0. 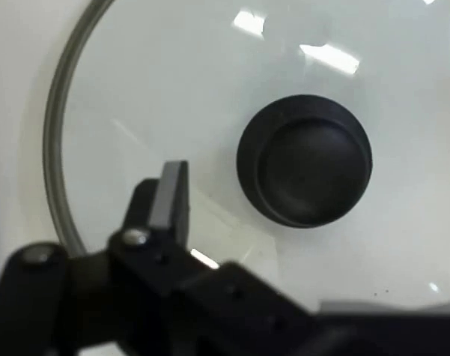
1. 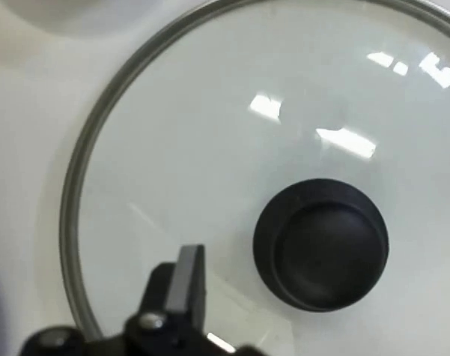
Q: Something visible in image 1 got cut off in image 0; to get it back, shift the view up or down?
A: up
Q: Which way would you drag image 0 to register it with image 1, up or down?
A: down
